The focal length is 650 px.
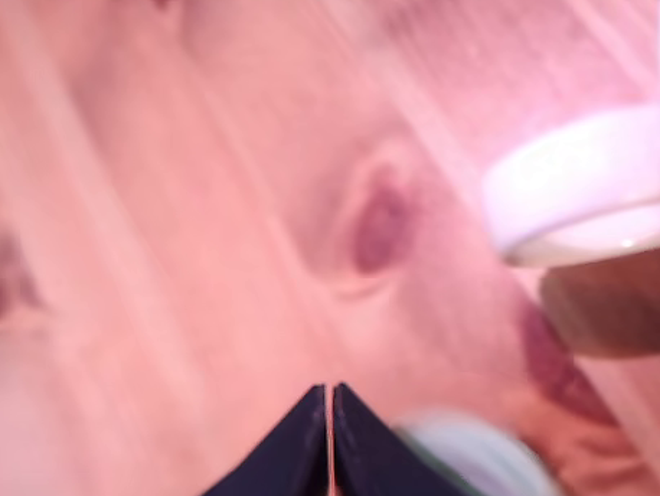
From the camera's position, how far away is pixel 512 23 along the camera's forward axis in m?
0.169

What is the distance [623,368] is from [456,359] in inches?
1.46

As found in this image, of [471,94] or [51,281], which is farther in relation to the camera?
[51,281]

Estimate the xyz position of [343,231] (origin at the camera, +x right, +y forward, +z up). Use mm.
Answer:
(4, 181, 5)

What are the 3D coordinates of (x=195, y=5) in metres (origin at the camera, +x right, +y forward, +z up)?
(-0.044, 0.213, 0.079)

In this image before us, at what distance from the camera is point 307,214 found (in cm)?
18.6

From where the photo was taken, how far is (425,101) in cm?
17.6

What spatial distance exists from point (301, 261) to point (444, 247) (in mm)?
41

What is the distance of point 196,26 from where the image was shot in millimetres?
212

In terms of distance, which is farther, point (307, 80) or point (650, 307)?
point (307, 80)

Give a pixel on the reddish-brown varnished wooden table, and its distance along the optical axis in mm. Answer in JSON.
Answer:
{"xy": [95, 242], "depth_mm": 218}

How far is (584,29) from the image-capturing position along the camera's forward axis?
6.36 inches

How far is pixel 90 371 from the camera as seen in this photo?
21.2 cm

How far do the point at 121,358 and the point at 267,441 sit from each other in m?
0.120

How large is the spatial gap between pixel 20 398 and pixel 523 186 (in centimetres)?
19.5

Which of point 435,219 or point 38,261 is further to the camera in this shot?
point 38,261

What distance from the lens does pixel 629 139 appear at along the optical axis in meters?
0.090

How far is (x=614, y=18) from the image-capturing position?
0.521ft
